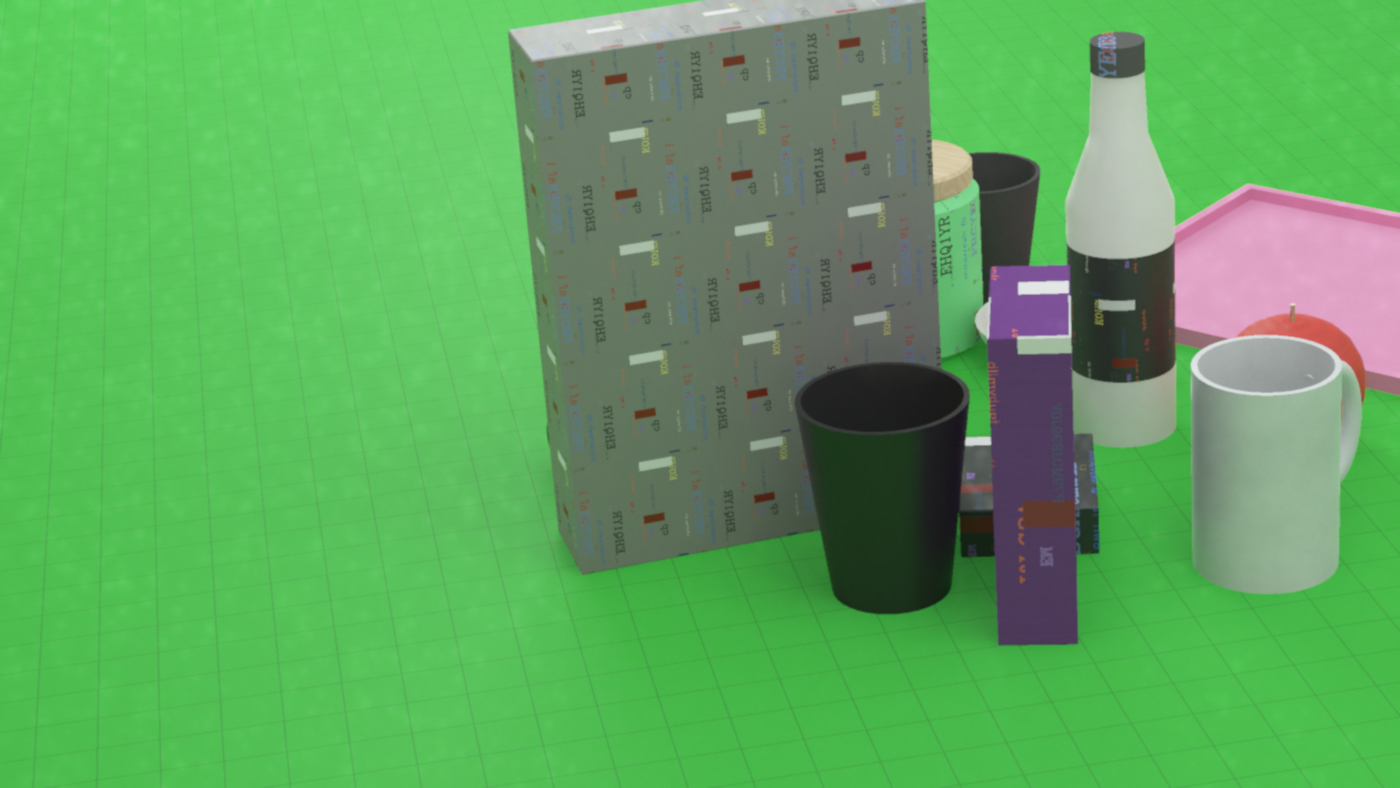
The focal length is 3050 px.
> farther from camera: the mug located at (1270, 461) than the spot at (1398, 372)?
No.
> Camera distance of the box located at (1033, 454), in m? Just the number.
1.48
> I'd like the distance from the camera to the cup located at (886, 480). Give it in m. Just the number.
1.53
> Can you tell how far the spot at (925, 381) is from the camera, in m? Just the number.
1.58
